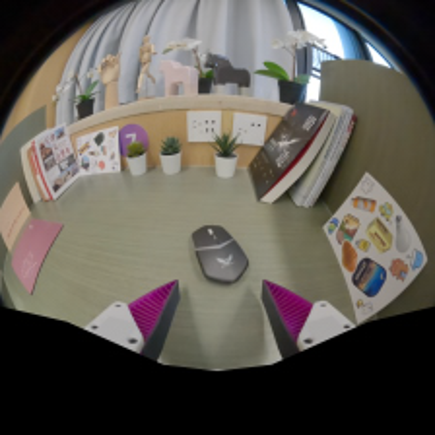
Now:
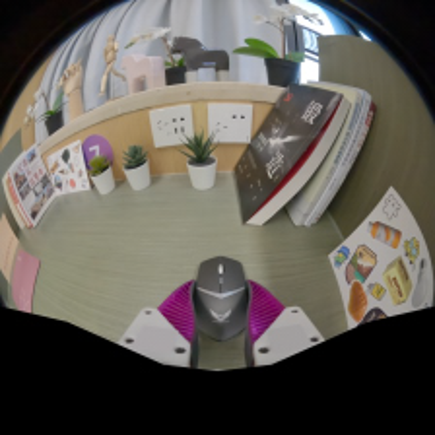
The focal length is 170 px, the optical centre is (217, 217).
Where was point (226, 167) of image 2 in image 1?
[243, 164]
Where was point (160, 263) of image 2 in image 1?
[195, 221]
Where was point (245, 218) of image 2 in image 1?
[259, 196]
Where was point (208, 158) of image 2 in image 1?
[231, 154]
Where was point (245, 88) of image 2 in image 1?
[262, 103]
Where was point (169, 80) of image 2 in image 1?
[200, 89]
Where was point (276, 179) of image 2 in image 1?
[284, 167]
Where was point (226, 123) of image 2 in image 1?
[246, 129]
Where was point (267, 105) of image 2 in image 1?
[277, 118]
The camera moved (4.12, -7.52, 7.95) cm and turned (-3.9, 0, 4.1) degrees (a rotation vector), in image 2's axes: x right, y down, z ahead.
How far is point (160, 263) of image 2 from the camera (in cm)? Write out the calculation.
In image 1: (195, 221)
Lens distortion: too large to triangulate
Estimated depth ≈ 22.4 cm
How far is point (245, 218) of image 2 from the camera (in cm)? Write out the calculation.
In image 1: (259, 196)
Lens distortion: small
With the camera's turn undone = (259, 196) rotated by (3.9, 0, -4.1) degrees = (257, 181)
Shift in y = 181 - 218 = -37 px
Pixels from centre = 181 - 217 = -36 px
Depth = (focal length · move down - pixels from centre · move ahead) / shift = (170 · (-7.52) - (-36) · 7.95) / (-37) = (-1278.4 - (-286.2)) / (-37) = -992.2 / (-37) = 26.8 cm
